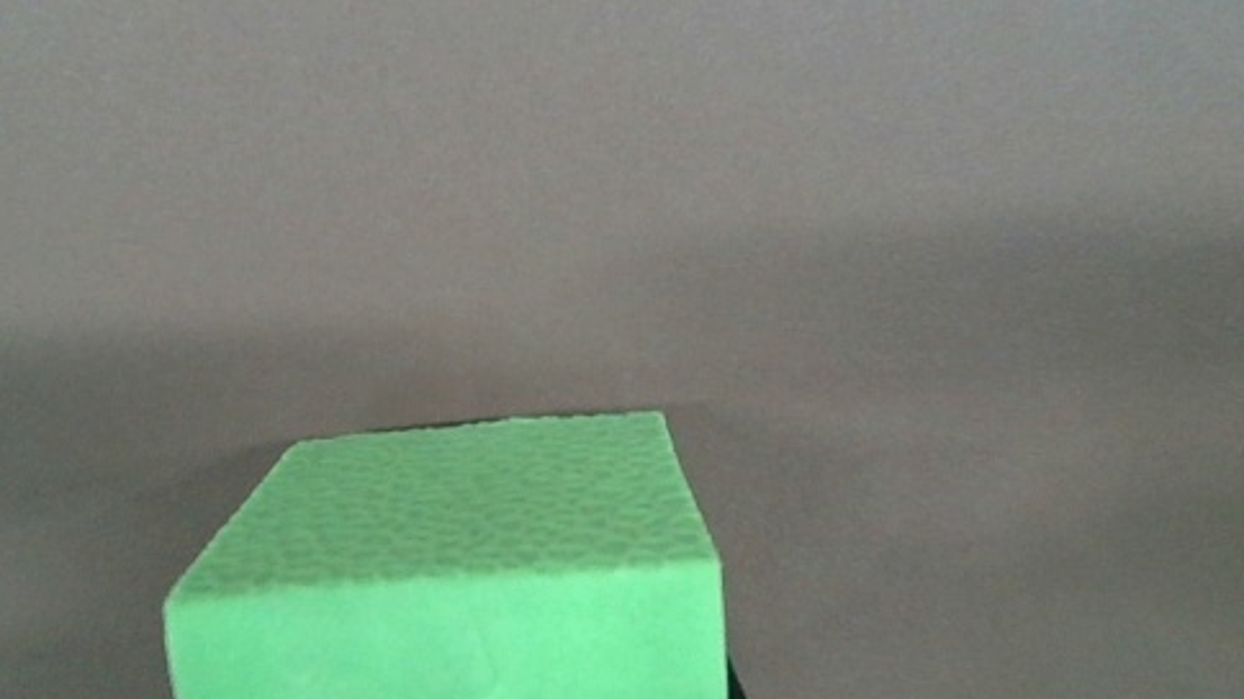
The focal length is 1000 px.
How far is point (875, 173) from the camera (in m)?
0.168
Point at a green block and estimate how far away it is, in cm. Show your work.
Position in the image: (440, 620)
Endpoints: (171, 661), (720, 599)
Size in the image = √((720 − 171)² + (661 − 599)²) = 552 px
Physical size ≈ 6.0 cm
Depth = focal length × physical size ÷ size in the image = 1000 × 6.0 ÷ 552 = 10.9 cm
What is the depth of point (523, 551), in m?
0.112
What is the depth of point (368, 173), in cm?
16.5
